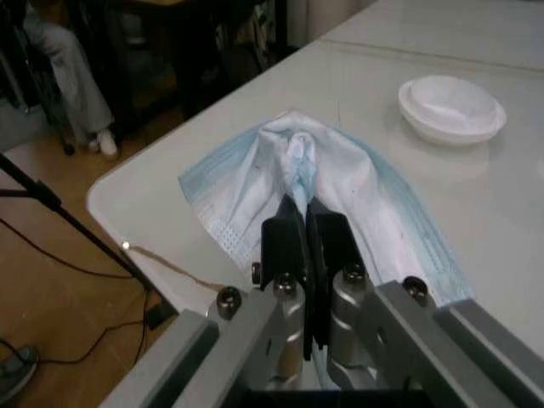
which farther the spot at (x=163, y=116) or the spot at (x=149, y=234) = the spot at (x=163, y=116)
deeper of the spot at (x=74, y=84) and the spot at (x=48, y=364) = the spot at (x=74, y=84)
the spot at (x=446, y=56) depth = 0.386 m
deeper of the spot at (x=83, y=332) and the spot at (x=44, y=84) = the spot at (x=44, y=84)
